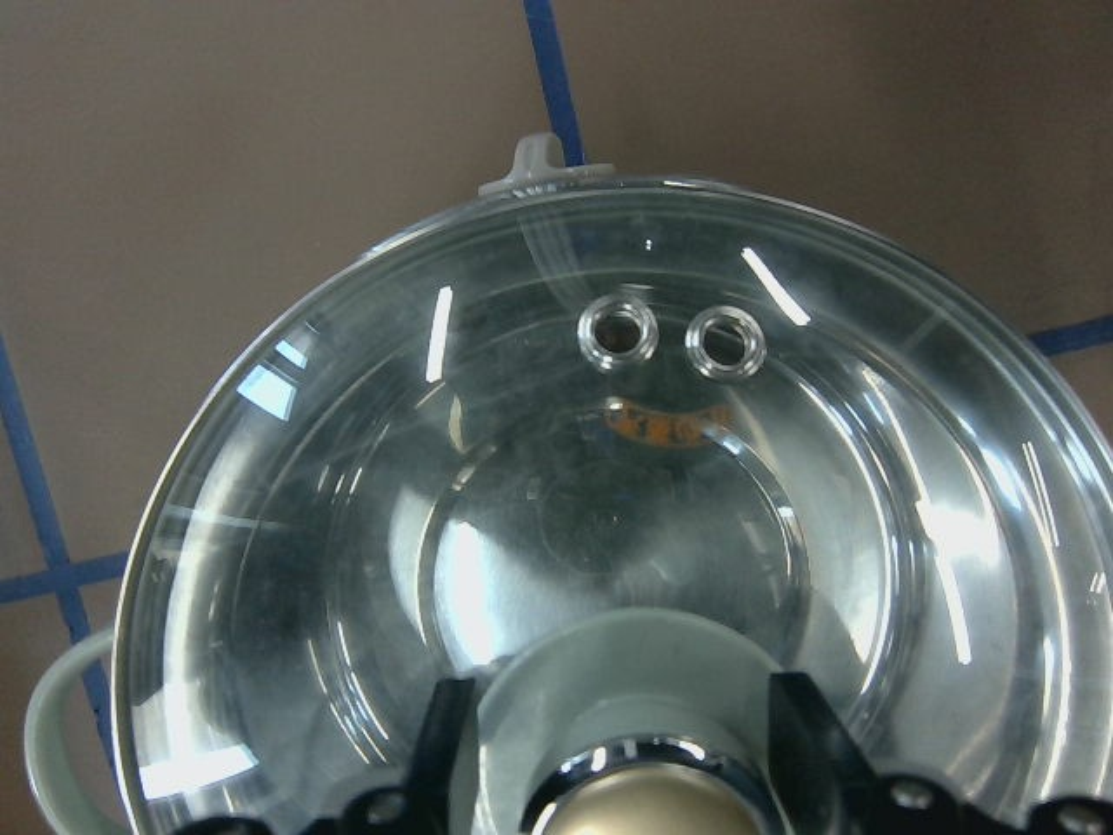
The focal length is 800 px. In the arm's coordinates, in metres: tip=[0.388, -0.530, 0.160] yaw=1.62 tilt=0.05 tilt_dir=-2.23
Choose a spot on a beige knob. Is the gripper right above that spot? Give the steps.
Beige knob: at (658, 799)
Where the gripper would land: (621, 714)
Offset right in the image ≈ 0.005 m
Offset up in the image ≈ -0.003 m
Image right, in the arm's axes = (cos(yaw), sin(yaw)) = (cos(1.62), sin(1.62)) = (-0.049, 0.999)
Image up, in the arm's axes = (-sin(yaw), cos(yaw)) = (-0.999, -0.049)
Move = offset right * image right + offset up * image up = 0.005 * (-0.049, 0.999) + (-0.003) * (-0.999, -0.049) = (0.003, 0.005) m
New position = tip + move = (0.388, -0.530) + (0.003, 0.005) = (0.391, -0.525) m
Length of the move = sqrt(0.003^2 + 0.005^2) = 0.006 m
Lined up (within 0.02 m)? 0.006 < 0.02, so yes
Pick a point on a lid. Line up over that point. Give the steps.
Lid: at (569, 404)
Where the gripper would land: (621, 714)
Offset right in the image ≈ -0.013 m
Offset up in the image ≈ 0.057 m
Image right, in the arm's axes = (cos(yaw), sin(yaw)) = (cos(1.62), sin(1.62)) = (-0.049, 0.999)
Image up, in the arm's axes = (-sin(yaw), cos(yaw)) = (-0.999, -0.049)
Move = offset right * image right + offset up * image up = -0.013 * (-0.049, 0.999) + 0.057 * (-0.999, -0.049) = (-0.056, -0.016) m
New position = tip + move = (0.388, -0.530) + (-0.056, -0.016) = (0.332, -0.546) m
Length of the move = sqrt((-0.056)^2 + (-0.016)^2) = 0.058 m
Already lined up (within 0.02 m)? 0.058 >= 0.02, so no
